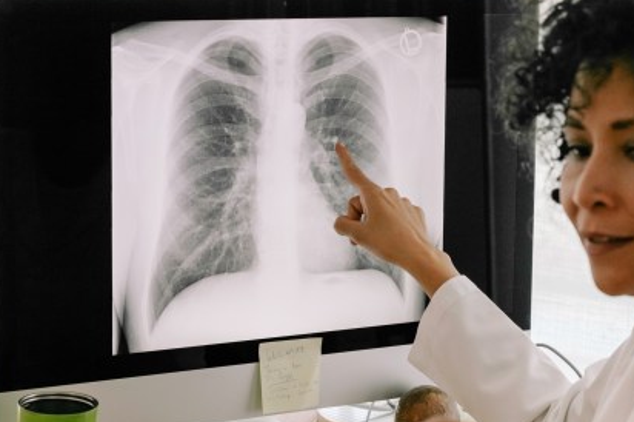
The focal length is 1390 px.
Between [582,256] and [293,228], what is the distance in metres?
0.67

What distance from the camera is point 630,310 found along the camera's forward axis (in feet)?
6.65

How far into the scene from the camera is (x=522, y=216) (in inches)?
66.0

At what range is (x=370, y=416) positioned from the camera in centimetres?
172

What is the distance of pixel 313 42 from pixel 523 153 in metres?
0.31

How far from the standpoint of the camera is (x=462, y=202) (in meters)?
1.63

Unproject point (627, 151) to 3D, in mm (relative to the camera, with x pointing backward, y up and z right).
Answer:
(-1097, 47, 245)

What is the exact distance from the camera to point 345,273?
5.11ft

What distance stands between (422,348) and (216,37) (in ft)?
1.30

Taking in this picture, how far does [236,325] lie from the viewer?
1.51m

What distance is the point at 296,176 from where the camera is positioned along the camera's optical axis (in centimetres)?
151

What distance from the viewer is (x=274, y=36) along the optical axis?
1.48 metres

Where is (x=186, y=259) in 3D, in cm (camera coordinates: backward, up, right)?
(-147, -5, -14)

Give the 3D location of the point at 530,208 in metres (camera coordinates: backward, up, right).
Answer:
(-1.68, 0.00, 0.26)

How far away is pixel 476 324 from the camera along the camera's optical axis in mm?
1481

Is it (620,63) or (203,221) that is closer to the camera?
(620,63)

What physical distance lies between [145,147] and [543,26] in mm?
421

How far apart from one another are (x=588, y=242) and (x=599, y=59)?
15 centimetres

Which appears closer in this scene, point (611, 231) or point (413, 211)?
point (611, 231)

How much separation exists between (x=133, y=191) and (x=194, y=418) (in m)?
0.26

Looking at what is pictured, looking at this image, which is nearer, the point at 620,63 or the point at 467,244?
the point at 620,63
